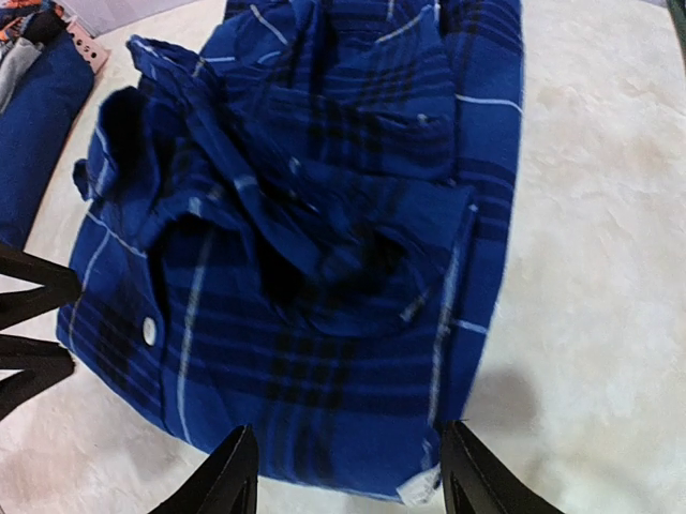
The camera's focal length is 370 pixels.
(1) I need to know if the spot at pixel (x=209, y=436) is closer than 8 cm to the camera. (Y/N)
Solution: N.
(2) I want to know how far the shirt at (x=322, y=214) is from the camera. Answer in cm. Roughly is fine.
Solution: 14 cm, roughly.
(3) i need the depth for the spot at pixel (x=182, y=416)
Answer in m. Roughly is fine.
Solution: That's 0.14 m.
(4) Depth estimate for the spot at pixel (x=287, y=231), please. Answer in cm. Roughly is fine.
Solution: Looks like 12 cm.
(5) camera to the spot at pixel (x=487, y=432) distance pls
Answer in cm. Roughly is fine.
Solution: Looks like 15 cm.
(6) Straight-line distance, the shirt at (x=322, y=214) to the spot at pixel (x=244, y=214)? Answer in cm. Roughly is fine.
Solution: ~3 cm
